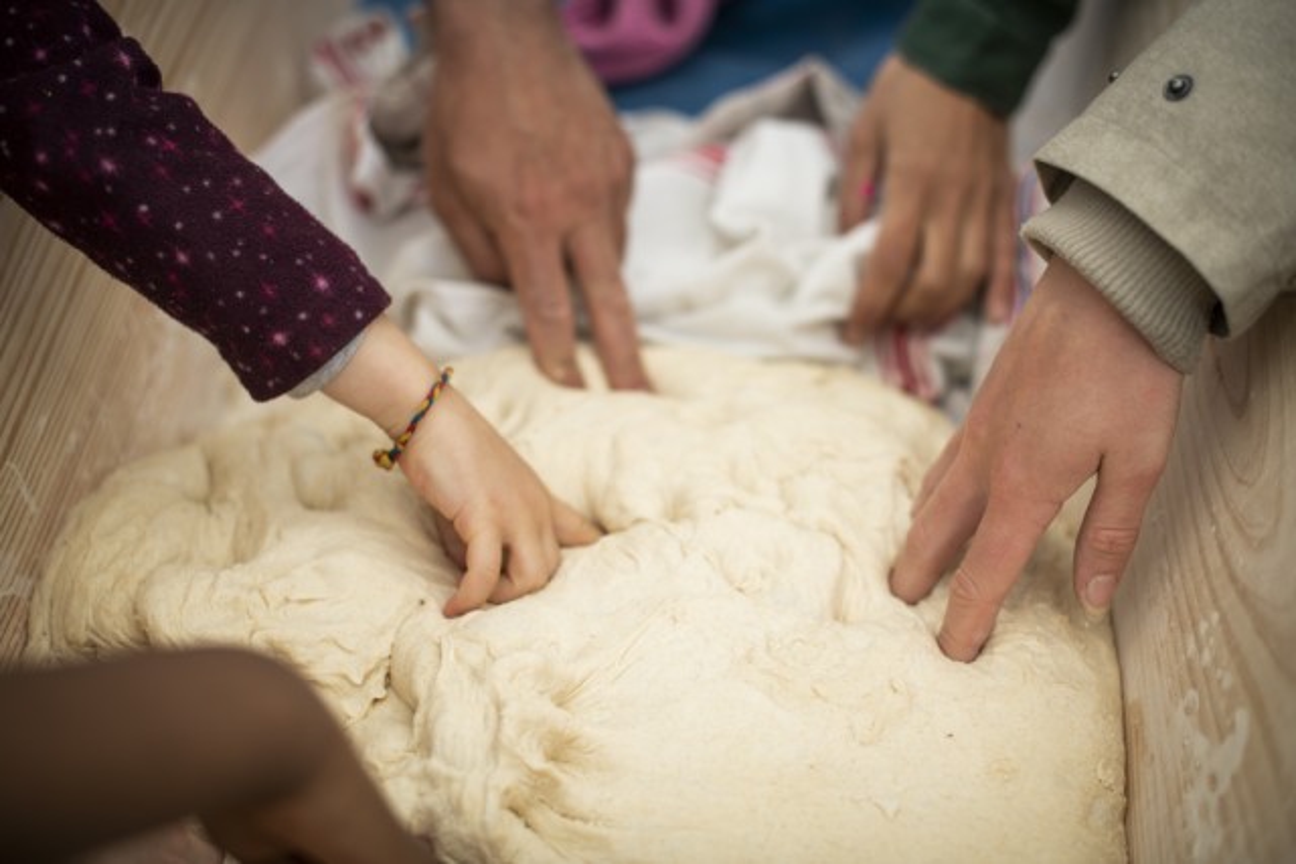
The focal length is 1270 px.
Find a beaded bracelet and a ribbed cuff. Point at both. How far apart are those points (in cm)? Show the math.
Beaded bracelet: pixel (414, 423), depth ≈ 54.7 cm
Ribbed cuff: pixel (1128, 270), depth ≈ 46.4 cm
Offset in the image plane ≈ 28.3 cm
Depth offset = 54.7 - 46.4 = 8.3 cm
Total distance = √(offset in the image plane² + depth offset²) = √(28.3² + 8.3²) = 29.5 cm
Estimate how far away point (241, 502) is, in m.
0.614
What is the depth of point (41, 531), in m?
0.573
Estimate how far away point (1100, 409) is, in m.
0.476
